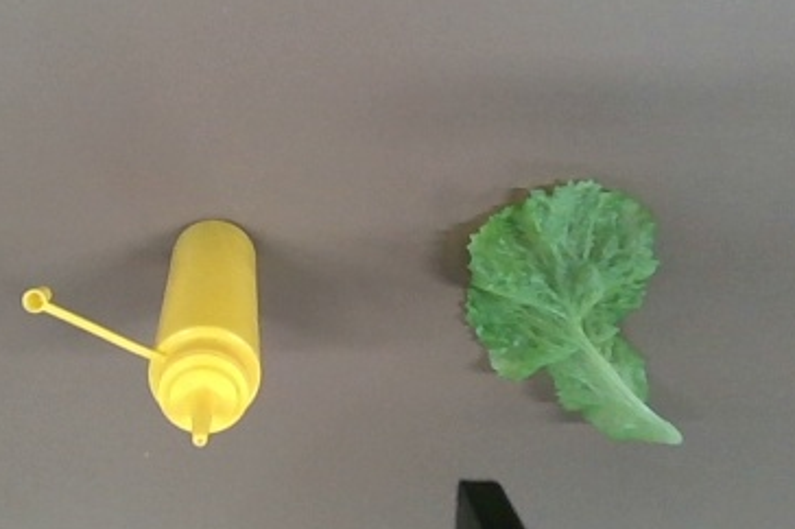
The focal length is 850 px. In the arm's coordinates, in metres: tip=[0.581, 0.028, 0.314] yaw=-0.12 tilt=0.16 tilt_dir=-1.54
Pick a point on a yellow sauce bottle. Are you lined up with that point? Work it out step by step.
Yellow sauce bottle: pixel (208, 353)
Spot straight below the gripper: (232, 148)
Gap right in the picture ≈ -0.010 m
Gap up in the picture ≈ -0.053 m
Picture right, in the arm's axes = (cos(yaw), sin(yaw)) = (cos(-0.12), sin(-0.12)) = (0.993, -0.120)
Picture up, in the arm's axes = (-sin(yaw), cos(yaw)) = (0.120, 0.993)
Move = gap right × picture right + gap up × picture up = -0.010 × (0.993, -0.120) + (-0.053) × (0.120, 0.993) = (-0.016, -0.051) m
New position = tip + move = (0.581, 0.028) + (-0.016, -0.051) = (0.565, -0.023) m
Distance to move = √((-0.016)² + (-0.051)²) = 0.053 m
Lined up (within 0.02 m)? 0.053 ≥ 0.02, so no
